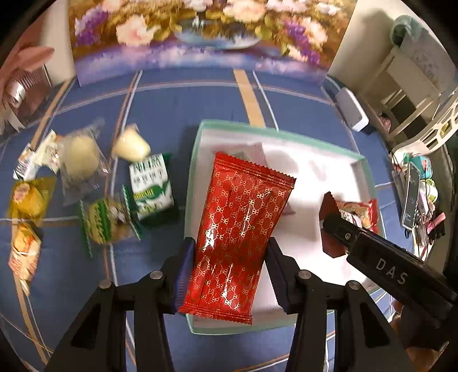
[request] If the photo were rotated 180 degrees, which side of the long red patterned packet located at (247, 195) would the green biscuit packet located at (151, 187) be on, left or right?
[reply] right
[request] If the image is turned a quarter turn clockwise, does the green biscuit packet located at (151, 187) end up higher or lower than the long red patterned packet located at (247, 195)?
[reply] higher
